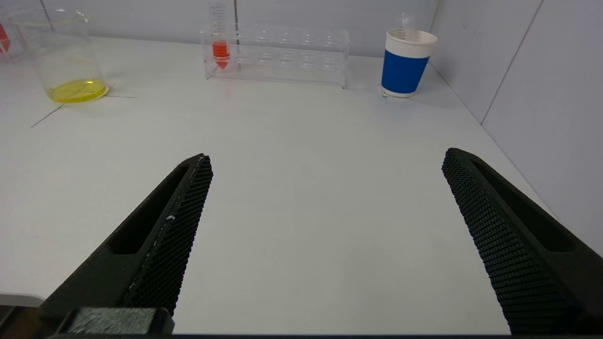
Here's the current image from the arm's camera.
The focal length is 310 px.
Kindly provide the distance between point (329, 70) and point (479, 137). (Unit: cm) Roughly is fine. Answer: roughly 27 cm
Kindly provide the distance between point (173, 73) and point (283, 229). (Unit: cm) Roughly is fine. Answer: roughly 39 cm
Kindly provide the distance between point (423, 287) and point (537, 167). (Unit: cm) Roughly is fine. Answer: roughly 22 cm
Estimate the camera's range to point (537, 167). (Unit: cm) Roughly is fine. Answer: roughly 34 cm
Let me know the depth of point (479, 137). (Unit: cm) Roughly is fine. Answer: roughly 42 cm
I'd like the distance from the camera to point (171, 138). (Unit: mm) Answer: roughly 373 mm
